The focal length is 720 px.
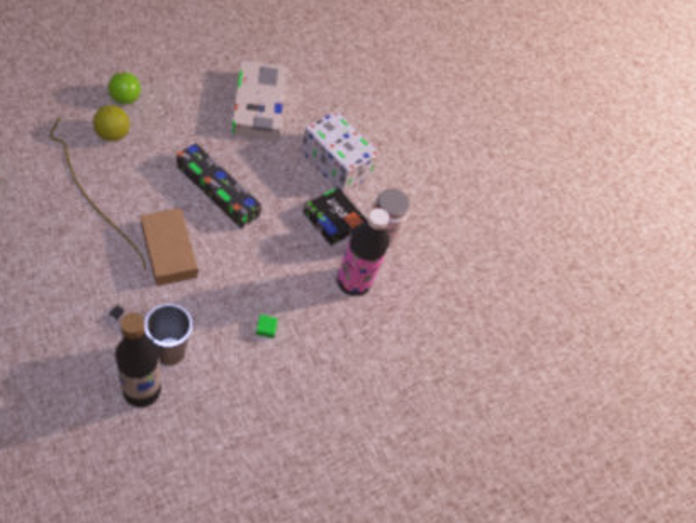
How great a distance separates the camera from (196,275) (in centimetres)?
121.4

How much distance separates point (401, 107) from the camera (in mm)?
1530

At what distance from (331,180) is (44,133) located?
21.66 inches

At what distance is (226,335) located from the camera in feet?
3.862

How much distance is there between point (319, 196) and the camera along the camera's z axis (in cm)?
133.3

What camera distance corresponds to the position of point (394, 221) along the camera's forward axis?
1.253 m

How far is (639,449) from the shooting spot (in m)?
1.216

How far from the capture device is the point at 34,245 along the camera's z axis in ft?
3.920

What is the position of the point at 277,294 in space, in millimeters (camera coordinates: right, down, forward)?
(-121, 57, 1237)

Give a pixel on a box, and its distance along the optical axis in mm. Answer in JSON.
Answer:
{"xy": [338, 151], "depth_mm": 1341}

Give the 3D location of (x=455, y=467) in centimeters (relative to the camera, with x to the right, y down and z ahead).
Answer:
(16.6, 32.0, 113.6)

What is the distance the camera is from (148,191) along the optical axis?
1299 millimetres

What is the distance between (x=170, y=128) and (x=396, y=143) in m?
0.450
